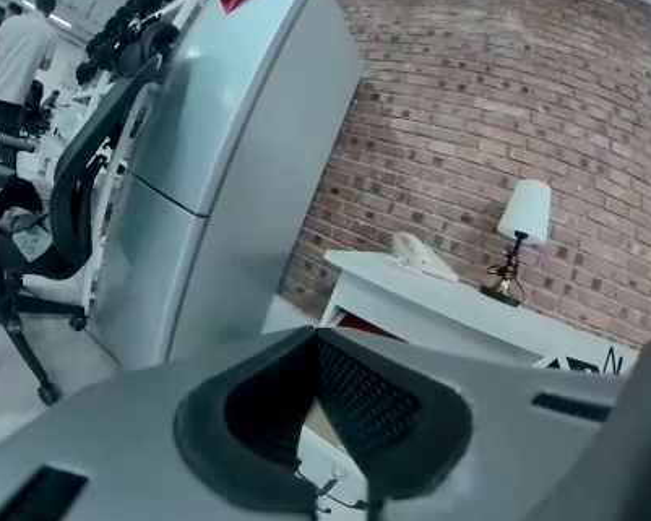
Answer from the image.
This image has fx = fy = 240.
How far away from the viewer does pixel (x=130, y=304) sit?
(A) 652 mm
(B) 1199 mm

A

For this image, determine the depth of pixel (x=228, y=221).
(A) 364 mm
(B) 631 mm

B

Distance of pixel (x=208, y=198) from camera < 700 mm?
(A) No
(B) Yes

B

